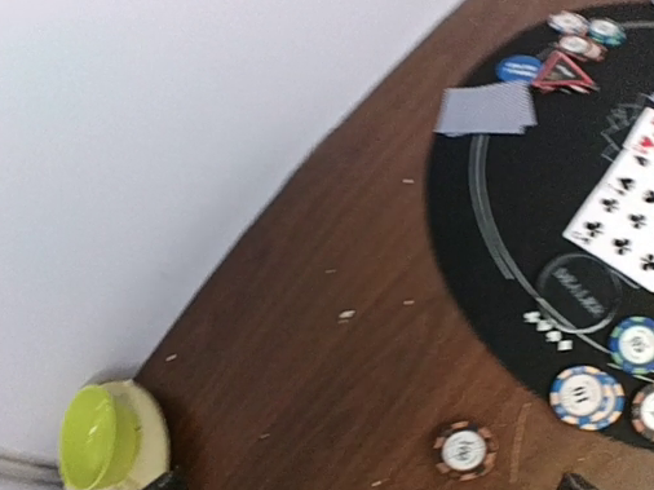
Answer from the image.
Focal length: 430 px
**Question:** How far does the surface at <644, 451> lie from the point of view of this shot? Use m. Just the number.
**Answer:** 0.204

**Question:** If you stretched a string from the surface at <79, 387> straight to the surface at <308, 150>, how long would it be? Use m. Just the number.
**Answer:** 0.385

**Question:** I wonder if the surface at <308, 150> is further away from the camera than the surface at <150, 449>.
**Answer:** Yes

